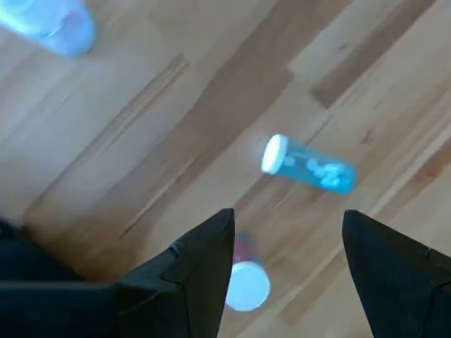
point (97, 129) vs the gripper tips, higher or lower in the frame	higher
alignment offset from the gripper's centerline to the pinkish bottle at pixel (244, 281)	2 cm left; 7 cm down
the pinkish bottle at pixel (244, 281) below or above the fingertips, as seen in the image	below
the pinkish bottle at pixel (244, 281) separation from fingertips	9 cm
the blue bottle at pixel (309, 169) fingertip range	12 cm
